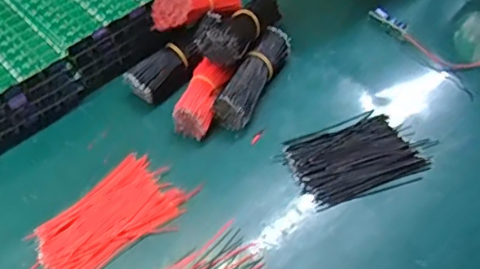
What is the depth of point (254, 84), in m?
0.456
